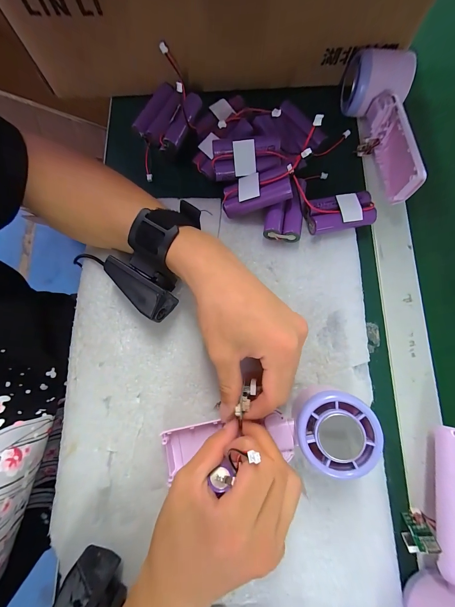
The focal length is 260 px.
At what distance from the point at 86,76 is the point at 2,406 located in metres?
0.35

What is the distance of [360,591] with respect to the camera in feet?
0.66

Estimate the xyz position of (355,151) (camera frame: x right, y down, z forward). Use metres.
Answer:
(0.150, -0.178, 0.299)

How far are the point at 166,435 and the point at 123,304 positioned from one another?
0.419 feet

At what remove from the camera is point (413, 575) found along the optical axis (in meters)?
0.21

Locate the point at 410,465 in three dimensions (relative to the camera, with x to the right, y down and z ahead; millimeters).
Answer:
(165, 146, 231)

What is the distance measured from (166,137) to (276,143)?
0.11 m

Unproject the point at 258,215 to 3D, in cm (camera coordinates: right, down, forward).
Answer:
(3.1, -8.9, 26.1)

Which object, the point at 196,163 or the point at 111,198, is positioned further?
the point at 196,163

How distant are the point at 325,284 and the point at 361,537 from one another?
216mm

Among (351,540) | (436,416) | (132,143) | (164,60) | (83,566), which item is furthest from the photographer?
(132,143)

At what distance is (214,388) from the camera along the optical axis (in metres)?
0.24

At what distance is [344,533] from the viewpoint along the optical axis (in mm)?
211

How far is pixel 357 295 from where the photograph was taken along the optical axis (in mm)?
253

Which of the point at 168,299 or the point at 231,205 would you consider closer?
the point at 168,299

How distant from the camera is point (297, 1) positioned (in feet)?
0.64

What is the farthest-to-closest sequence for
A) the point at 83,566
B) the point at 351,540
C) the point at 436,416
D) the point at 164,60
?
the point at 164,60 → the point at 436,416 → the point at 351,540 → the point at 83,566

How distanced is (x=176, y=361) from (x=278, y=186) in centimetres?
19.0

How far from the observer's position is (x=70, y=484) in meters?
0.22

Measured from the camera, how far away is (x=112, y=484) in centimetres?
21.7

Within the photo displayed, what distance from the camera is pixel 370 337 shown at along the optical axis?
10.06 inches

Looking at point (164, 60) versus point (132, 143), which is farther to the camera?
point (132, 143)

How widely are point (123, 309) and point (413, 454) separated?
0.990ft
